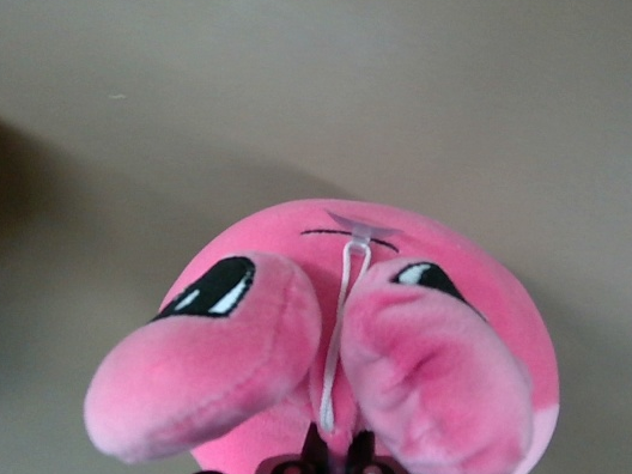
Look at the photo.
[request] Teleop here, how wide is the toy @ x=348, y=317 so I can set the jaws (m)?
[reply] Approx. 0.077m.
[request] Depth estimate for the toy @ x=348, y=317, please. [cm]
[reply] Approx. 11.7cm.
